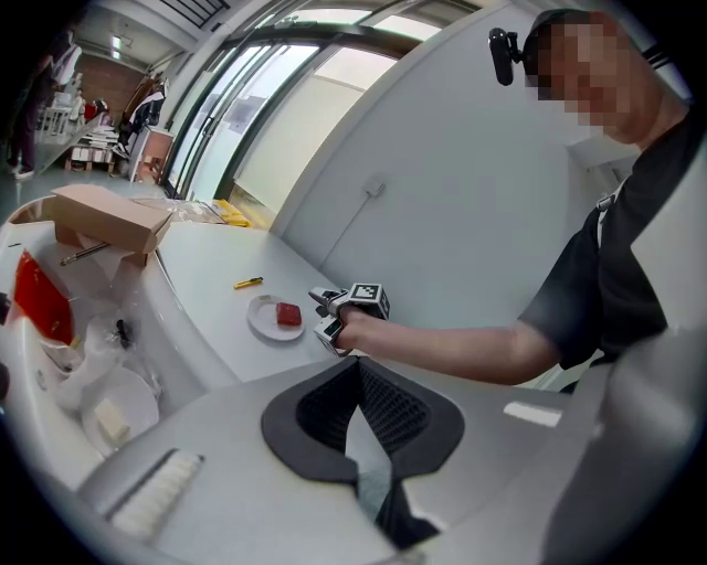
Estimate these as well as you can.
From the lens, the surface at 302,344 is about 37.8 cm away.
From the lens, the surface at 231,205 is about 124.0 cm away.
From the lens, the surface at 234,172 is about 119.1 cm away.
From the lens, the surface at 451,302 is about 80.4 cm away.
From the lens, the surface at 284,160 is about 110.9 cm away.
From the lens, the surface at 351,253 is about 84.8 cm away.
